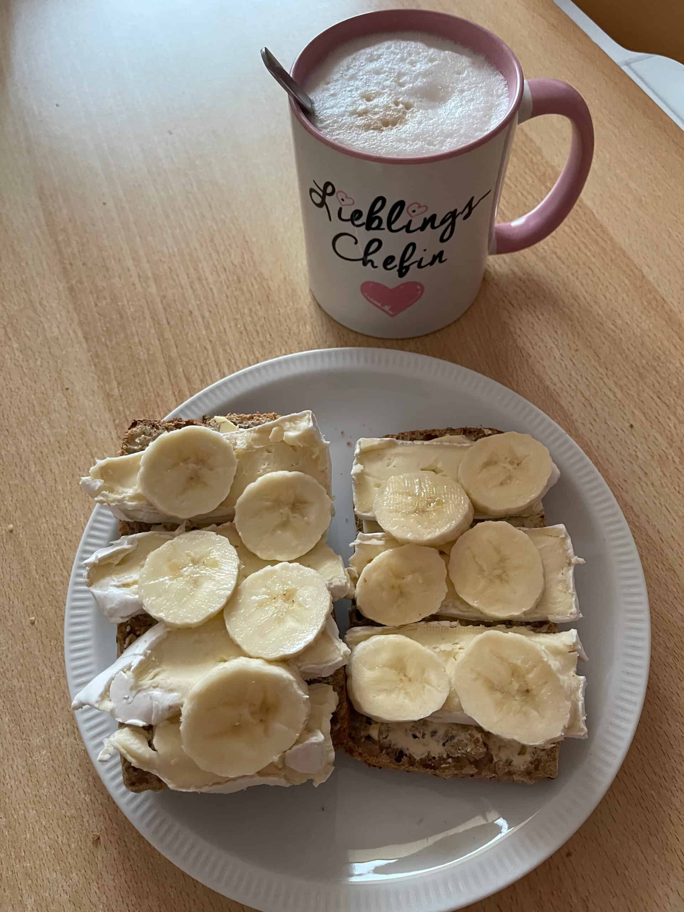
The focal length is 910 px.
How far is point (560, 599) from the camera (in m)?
0.348
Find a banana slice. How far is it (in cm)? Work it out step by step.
Location: (243, 716)
Edges: (185, 751), (303, 681)
Span in the image = √((303 - 185)² + (751 - 681)²) = 137 px
True span ≈ 4.6 cm
Distance = focal length × true span / span in the image = 910 × 4.6 / 137 = 30.6 cm
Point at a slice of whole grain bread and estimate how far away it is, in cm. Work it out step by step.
Location: (144, 622)
Edges: (166, 422), (166, 786)
Span in the image = 786 - 422 = 364 px
True span ≈ 13.9 cm
Distance = focal length × true span / span in the image = 910 × 13.9 / 364 = 34.8 cm
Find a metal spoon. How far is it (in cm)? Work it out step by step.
Location: (286, 80)
Edges: (261, 49), (313, 112)
Span in the image = √((313 - 261)² + (112 - 49)²) = 82 px
True span ≈ 2.9 cm
Distance = focal length × true span / span in the image = 910 × 2.9 / 82 = 32.2 cm
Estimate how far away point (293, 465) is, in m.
0.358
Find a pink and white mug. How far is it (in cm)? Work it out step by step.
Location: (421, 201)
Edges: (334, 318), (517, 61)
Span in the image = √((517 - 334)² + (318 - 61)²) = 315 px
True span ≈ 12.2 cm
Distance = focal length × true span / span in the image = 910 × 12.2 / 315 = 35.2 cm
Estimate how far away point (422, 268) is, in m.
0.369
